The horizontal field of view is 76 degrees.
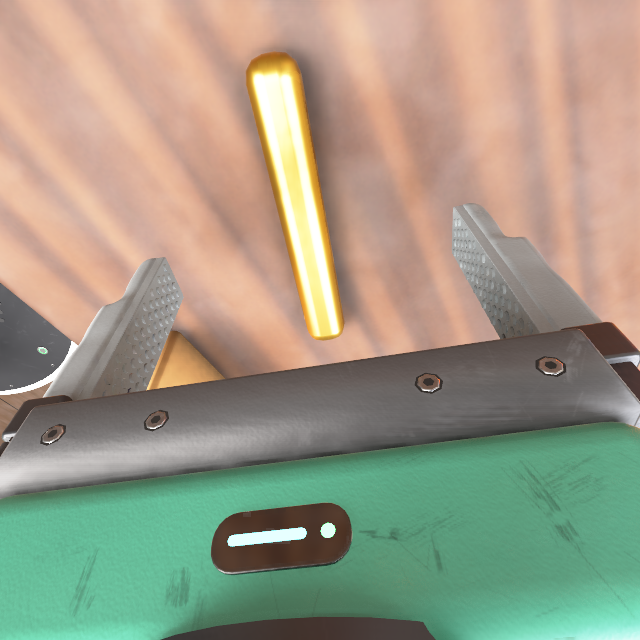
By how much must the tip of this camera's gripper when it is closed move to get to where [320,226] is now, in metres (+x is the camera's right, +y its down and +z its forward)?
(0.004, -0.014, 0.011)

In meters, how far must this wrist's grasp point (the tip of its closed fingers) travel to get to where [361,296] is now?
0.059

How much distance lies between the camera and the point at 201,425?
74 mm

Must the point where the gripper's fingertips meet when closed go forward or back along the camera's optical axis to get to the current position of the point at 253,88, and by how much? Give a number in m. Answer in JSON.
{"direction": "back", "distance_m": 0.022}

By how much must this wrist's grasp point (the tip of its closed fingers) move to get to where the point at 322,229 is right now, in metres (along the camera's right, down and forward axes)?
(0.005, -0.013, 0.013)

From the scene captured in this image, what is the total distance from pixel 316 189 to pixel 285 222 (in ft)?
0.062

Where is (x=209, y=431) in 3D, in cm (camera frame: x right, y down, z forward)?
(-1.9, 2.0, 7.2)

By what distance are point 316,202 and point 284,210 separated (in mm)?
13

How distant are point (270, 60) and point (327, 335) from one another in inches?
4.75

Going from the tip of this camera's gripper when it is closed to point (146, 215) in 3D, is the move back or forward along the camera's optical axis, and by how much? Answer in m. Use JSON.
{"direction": "forward", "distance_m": 0.021}

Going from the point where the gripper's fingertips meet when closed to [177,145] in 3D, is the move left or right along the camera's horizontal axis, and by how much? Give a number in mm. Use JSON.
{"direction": "left", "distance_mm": 53}

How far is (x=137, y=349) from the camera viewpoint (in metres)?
0.130

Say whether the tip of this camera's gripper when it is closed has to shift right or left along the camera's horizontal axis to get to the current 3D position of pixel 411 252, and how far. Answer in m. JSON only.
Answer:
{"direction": "right", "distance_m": 0.048}

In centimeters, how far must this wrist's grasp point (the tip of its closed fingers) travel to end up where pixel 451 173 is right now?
7.1

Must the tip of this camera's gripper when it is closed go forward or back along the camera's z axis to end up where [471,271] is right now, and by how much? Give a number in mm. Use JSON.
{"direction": "back", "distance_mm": 22}

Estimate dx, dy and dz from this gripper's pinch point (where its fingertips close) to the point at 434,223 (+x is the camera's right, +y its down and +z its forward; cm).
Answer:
(5.7, -1.8, 2.7)

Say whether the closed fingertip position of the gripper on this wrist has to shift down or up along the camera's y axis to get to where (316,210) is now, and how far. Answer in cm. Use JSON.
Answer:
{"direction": "up", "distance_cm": 1.9}

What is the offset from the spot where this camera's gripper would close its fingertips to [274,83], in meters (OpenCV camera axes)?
(-0.011, -0.054, -0.024)

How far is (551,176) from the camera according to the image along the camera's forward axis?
17.7 centimetres

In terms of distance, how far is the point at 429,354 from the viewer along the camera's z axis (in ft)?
0.254
